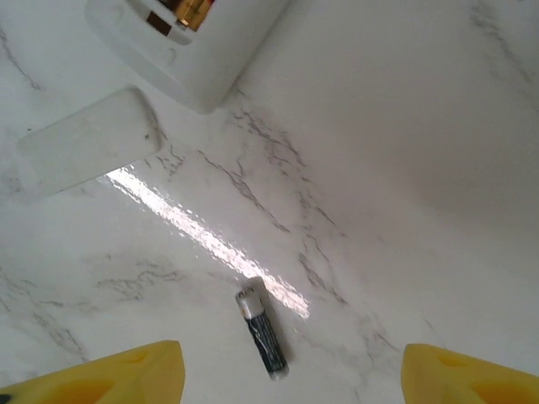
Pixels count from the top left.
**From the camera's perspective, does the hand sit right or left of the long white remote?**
right

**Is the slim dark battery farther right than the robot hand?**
no

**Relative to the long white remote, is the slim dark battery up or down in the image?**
down

